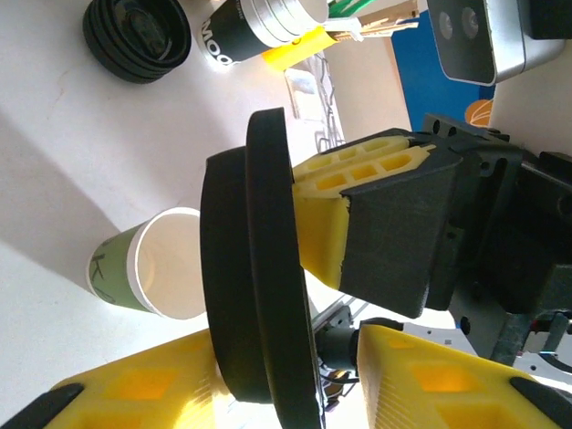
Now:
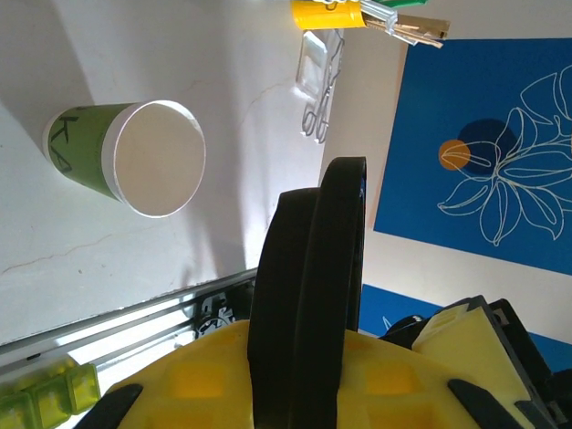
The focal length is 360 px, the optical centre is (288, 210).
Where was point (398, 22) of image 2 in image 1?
[364, 23]
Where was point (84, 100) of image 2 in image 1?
[109, 232]
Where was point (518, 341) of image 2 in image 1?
moved
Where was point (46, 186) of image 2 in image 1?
[105, 319]
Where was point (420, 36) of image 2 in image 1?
[392, 26]
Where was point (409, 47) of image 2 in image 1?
[390, 38]
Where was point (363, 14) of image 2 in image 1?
[329, 32]
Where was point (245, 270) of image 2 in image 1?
[319, 314]
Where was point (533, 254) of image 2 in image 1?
out of view
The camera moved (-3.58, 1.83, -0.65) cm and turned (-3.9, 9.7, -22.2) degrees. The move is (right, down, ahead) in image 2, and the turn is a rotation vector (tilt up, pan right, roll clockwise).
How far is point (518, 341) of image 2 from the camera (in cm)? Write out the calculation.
Match in image 1: it moved, so can't triangulate
Depth ≈ 18.0 cm
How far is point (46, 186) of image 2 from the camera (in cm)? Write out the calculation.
Match in image 1: (105, 319)
Lens distortion: small
Corrected for the turn = (105, 319) rotated by (3.9, -9.7, 22.2) degrees = (-3, 207)
Parallax in x = -3 - 46 = -49 px
Pixels from centre = -3 - 288 = -291 px
Depth = (focal length × move right - pixels from centre × move ahead) / parallax = (360 × (-3.58) - (-291) × (-0.65)) / (-49) = (-1288.8 - 189.15) / (-49) = -1477.95 / (-49) = 30.2 cm
